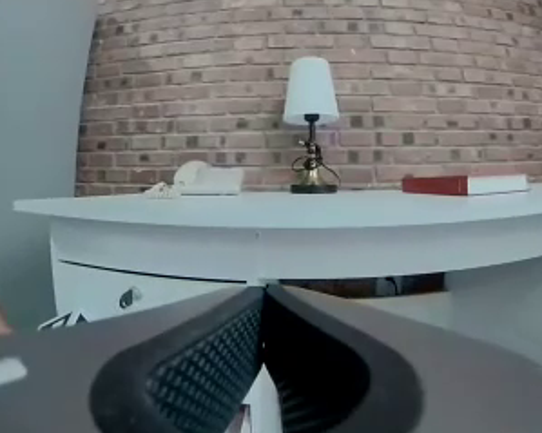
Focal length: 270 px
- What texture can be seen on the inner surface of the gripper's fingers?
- The inner surface has a grid-like, bumpy texture.
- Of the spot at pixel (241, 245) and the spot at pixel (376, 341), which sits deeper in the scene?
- Looks like the spot at pixel (241, 245).
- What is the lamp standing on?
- The white desk
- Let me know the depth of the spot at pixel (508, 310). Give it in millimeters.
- 487 mm, roughly.
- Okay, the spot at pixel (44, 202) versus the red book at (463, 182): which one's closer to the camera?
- It looks like the spot at pixel (44, 202) is nearer.
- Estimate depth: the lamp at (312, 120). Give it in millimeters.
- 724 mm or so.
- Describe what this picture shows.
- A dark gripper points toward a white desk holding a small lamp, a red book and a white telephone-like object, with a brick wall behind.
